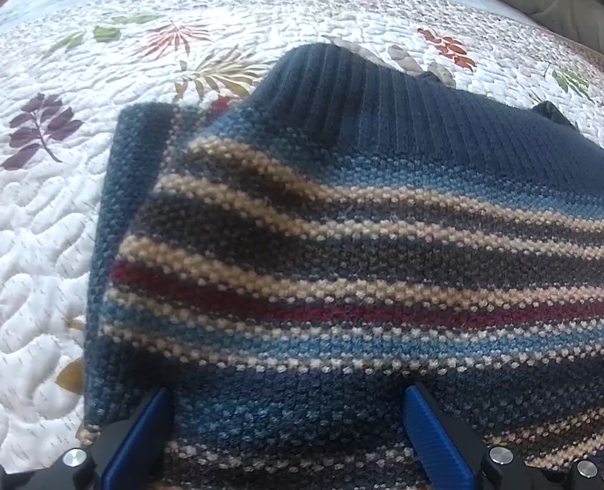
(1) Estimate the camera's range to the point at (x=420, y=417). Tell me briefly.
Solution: 85 millimetres from the camera.
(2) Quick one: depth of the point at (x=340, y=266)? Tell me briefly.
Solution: I'd say 115 millimetres.
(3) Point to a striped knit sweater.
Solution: (x=397, y=274)
